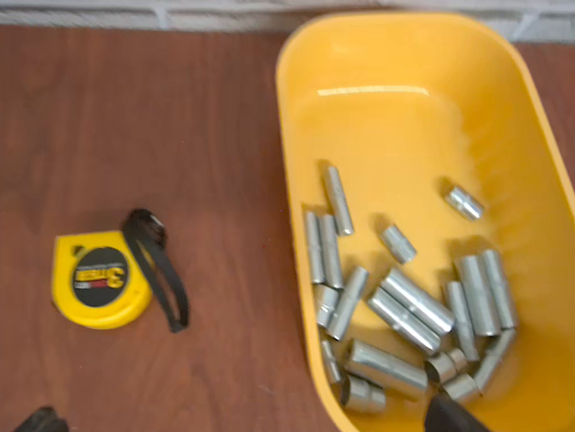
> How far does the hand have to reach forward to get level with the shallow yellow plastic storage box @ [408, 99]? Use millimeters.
260 mm
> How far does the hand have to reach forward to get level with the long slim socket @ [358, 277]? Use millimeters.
147 mm
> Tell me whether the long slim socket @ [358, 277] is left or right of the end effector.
Right
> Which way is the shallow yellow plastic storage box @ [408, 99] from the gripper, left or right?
Right
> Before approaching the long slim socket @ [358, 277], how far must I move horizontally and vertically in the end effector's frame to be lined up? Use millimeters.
73 mm right / 80 mm down
